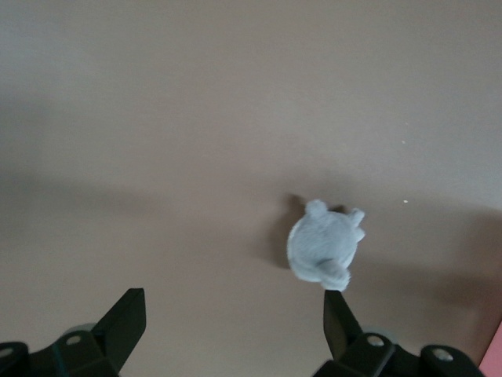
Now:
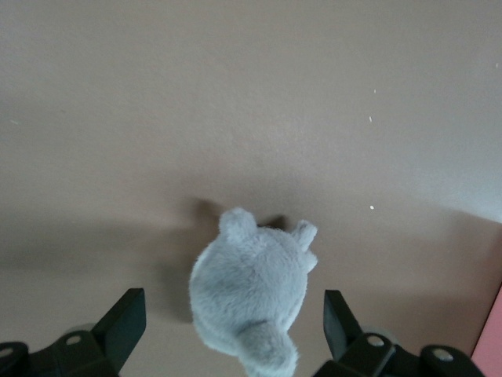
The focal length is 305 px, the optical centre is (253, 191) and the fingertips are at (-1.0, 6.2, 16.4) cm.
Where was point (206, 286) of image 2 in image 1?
[299, 241]
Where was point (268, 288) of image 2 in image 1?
[333, 243]
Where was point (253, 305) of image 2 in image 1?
[326, 250]
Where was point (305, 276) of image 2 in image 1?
[355, 241]
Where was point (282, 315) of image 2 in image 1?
[341, 258]
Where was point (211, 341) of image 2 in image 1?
[302, 272]
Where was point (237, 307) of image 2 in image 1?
[317, 251]
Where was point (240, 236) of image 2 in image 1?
[318, 215]
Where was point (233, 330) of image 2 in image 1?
[314, 263]
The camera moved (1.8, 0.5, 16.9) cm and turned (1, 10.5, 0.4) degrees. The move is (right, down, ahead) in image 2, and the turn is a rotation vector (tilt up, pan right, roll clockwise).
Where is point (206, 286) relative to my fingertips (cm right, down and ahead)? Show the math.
In image 1: (299, 241)
Lens distortion: small
Corrected for the turn = (299, 241) rotated by (-1, -10.5, -0.4) degrees = (243, 246)
Disparity in y = 246 - 286 = -40 px
Pixels from centre = 246 - 191 = 55 px
Depth = (focal length × move down - pixels from centre × move ahead) / disparity = (305 × 0.5 - 55 × 16.9) / (-40) = (152.5 - 929.5) / (-40) = -777 / (-40) = 19.4 cm
Right of the camera = (x - centre x) × depth / focal length = (206 - 253) × 19.4 / 305 = -3.0 cm
Down from the camera = (y - centre y) × depth / focal length = (286 - 191) × 19.4 / 305 = 6.0 cm
Offset = (right, down, depth) - fingertips = (-3.0, 6.0, 19.4) - (-1.0, 6.2, 16.4) = (-2.0, -0.2, 3.0) cm
If I closed now, would that point be between the fingertips? no
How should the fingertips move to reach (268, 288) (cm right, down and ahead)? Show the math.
In image 1: (333, 243)
Lens distortion: small
Corrected for the turn = (333, 243) rotated by (-1, -10.5, -0.4) degrees = (276, 246)
Disparity in y = 246 - 288 = -42 px
Pixels from centre = 246 - 191 = 55 px
Depth = (focal length × move down - pixels from centre × move ahead) / disparity = (305 × 0.5 - 55 × 16.9) / (-42) = (152.5 - 929.5) / (-42) = -777 / (-42) = 18.5 cm
Right of the camera = (x - centre x) × depth / focal length = (268 - 253) × 18.5 / 305 = 0.9 cm
Down from the camera = (y - centre y) × depth / focal length = (288 - 191) × 18.5 / 305 = 5.9 cm
Offset = (right, down, depth) - fingertips = (0.9, 5.9, 18.5) - (-1.0, 6.2, 16.4) = (1.9, -0.3, 2.1) cm
If I closed now, would that point be between the fingertips? no
